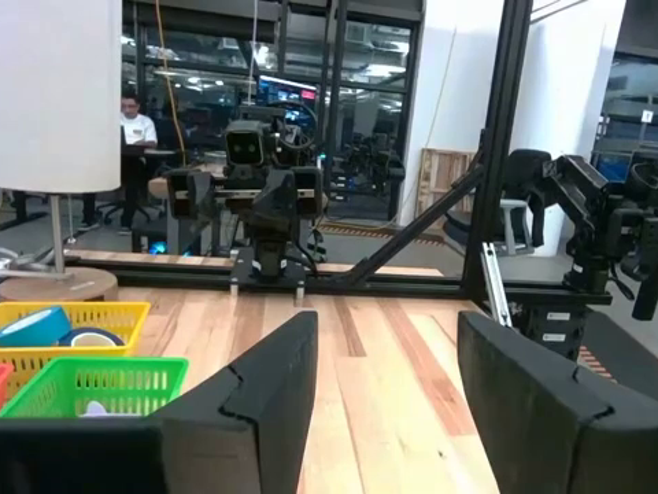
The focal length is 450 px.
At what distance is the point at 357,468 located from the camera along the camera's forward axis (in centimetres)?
36.2

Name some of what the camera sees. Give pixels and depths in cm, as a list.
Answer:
- tape [61,330]: 44.1 cm

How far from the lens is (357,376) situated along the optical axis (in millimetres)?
505

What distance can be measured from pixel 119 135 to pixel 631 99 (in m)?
4.722

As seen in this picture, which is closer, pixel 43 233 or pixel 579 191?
pixel 579 191

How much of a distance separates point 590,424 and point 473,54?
4679 mm

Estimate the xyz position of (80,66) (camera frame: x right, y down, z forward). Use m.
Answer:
(-0.291, -0.211, 0.532)

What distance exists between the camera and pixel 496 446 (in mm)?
83

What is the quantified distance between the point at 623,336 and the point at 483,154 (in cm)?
260.6

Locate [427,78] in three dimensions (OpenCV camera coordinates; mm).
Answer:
(936, -1596, 4182)

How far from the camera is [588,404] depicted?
6.0 centimetres

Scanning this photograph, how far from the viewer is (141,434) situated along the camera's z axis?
3.5cm

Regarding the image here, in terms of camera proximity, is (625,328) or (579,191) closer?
(579,191)

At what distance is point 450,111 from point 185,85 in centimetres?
246.5

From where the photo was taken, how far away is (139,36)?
392.4cm

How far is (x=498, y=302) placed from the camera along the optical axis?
701 millimetres

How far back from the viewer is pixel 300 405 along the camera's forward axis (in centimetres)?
8.3
